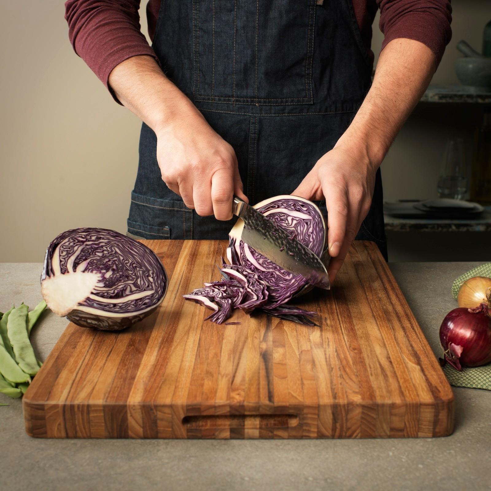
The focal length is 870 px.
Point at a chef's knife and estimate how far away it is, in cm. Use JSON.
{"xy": [280, 245], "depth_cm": 122.2}
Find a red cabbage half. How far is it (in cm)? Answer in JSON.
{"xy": [262, 272], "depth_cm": 129.4}
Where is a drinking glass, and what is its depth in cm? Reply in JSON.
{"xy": [453, 171], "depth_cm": 220.5}
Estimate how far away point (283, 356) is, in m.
1.075
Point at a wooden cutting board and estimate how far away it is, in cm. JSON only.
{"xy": [247, 367], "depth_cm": 105.2}
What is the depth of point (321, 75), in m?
1.428
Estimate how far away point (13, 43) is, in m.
2.206
